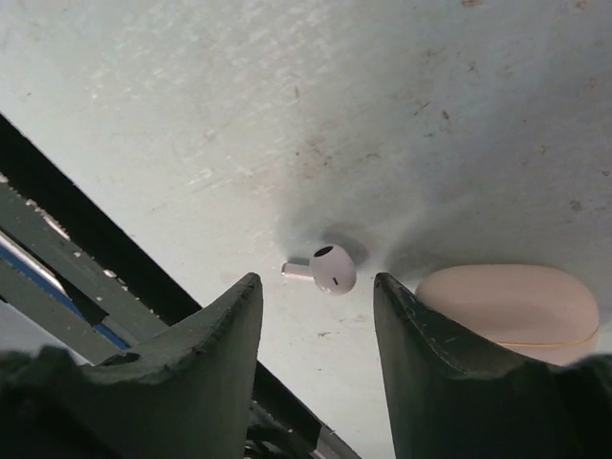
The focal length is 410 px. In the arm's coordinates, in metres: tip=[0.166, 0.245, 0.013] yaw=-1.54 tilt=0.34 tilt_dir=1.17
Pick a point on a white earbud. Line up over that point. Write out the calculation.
White earbud: at (330, 270)
Going straight down, the gripper lands at: (316, 279)
Error right in the image ≈ 0.005 m
Error up in the image ≈ 0.006 m
Image right, in the arm's axes = (cos(yaw), sin(yaw)) = (cos(-1.54), sin(-1.54)) = (0.031, -1.000)
Image up, in the arm's axes = (-sin(yaw), cos(yaw)) = (1.000, 0.031)
Move = error right × image right + error up × image up = 0.005 × (0.031, -1.000) + 0.006 × (1.000, 0.031) = (0.006, -0.005) m
Goal = tip + move = (0.166, 0.245) + (0.006, -0.005) = (0.172, 0.240) m
Length of the move = √(0.006² + (-0.005)²) = 0.008 m
Lined up before moving (within 0.02 m)? 0.008 < 0.02, so yes
